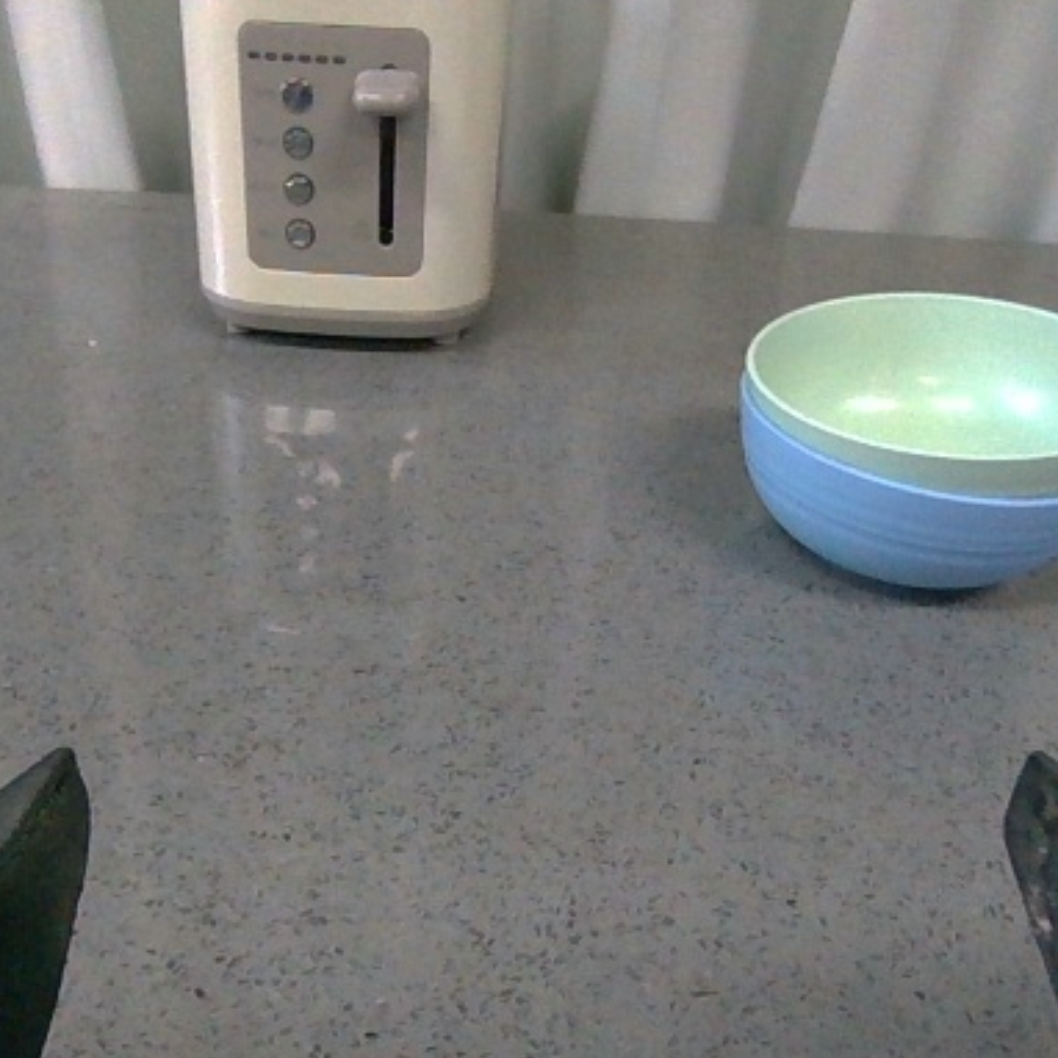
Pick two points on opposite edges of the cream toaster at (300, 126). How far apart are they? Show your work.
Real size ≈ 14.2 cm
Edge pixels: (189, 126), (499, 126)
Size in the image = 499 - 189 = 310 px
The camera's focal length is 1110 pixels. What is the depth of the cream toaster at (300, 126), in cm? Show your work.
Distance = focal length * real size / size in the image = 1110 * 14.2 / 310 = 50.8 cm
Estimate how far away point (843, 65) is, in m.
0.734
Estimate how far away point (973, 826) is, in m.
0.297
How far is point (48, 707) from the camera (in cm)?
32.4
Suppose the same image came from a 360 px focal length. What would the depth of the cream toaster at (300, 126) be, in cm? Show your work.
Distance = focal length * real size / size in the image = 360 * 14.2 / 310 = 16.5 cm
